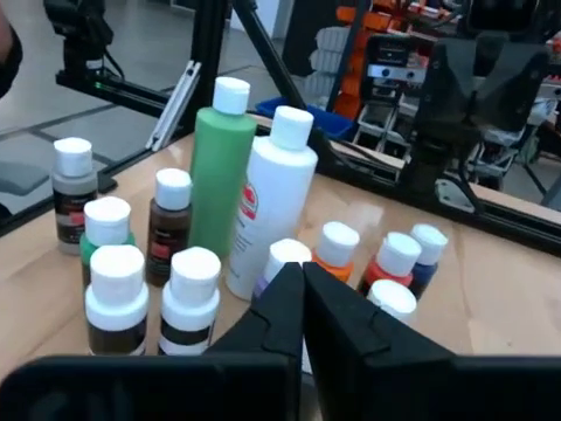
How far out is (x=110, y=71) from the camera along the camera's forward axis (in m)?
0.683

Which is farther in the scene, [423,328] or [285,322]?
[423,328]

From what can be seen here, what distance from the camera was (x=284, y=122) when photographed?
0.265 meters

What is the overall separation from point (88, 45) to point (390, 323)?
0.723 meters

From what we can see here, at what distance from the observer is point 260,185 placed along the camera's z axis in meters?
0.277

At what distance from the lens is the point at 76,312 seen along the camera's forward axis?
277 millimetres

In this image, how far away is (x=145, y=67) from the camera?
324.7 centimetres

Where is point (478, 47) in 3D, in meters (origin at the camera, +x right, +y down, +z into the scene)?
(0.151, -0.125, 0.298)

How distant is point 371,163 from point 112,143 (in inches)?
84.63

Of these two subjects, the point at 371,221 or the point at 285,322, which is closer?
the point at 285,322

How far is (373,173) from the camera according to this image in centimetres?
58.5

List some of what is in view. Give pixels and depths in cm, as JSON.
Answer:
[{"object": "bigger green bottle", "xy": [217, 158], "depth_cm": 30.6}, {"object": "bigger white bottle", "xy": [278, 192], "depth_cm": 27.5}]

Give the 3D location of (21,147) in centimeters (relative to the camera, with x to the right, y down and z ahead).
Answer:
(-147.1, -35.5, 208.1)

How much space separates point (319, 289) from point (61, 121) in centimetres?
287.7

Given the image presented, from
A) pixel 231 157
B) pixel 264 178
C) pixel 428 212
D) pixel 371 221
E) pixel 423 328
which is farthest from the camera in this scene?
pixel 428 212

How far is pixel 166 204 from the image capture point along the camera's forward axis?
0.281 m

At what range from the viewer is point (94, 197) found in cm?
31.1

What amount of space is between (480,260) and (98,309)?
1.468 ft
